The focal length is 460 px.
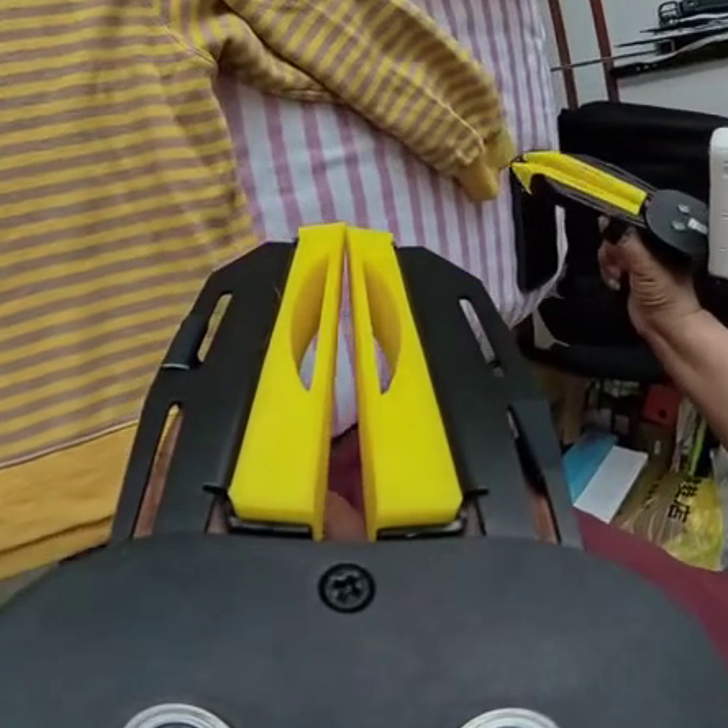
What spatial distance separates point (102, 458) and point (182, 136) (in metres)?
0.197

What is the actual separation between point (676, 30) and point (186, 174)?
0.901 metres

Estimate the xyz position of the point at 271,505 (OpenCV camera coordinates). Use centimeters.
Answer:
(-1.3, 2.2, 6.9)

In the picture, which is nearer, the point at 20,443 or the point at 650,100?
the point at 20,443

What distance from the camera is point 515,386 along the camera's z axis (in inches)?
3.33

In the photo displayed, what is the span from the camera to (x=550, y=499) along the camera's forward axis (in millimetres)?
73

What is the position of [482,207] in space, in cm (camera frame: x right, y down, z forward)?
(11.4, -14.2, 40.8)

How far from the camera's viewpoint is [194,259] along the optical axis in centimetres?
25.8

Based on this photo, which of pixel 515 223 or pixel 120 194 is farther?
pixel 515 223

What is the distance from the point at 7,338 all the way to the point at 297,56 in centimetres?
24.9

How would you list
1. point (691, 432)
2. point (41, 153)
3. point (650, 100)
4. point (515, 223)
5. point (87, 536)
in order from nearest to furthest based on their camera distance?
point (41, 153) → point (87, 536) → point (515, 223) → point (650, 100) → point (691, 432)

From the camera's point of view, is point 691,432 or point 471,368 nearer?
point 471,368

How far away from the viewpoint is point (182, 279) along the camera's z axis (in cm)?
26.0

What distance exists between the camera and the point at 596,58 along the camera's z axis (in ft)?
2.443

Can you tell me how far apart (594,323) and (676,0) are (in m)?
0.664

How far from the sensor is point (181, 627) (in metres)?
0.051

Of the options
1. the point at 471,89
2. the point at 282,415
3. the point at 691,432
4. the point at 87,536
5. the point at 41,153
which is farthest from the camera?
the point at 691,432

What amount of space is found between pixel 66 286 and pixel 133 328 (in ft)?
0.154

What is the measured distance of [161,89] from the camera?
0.706 feet

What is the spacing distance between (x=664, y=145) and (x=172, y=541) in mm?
893

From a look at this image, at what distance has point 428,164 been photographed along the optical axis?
35.0 centimetres

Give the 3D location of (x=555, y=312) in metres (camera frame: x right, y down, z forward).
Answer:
(0.421, -0.097, 0.976)

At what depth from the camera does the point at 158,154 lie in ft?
0.747
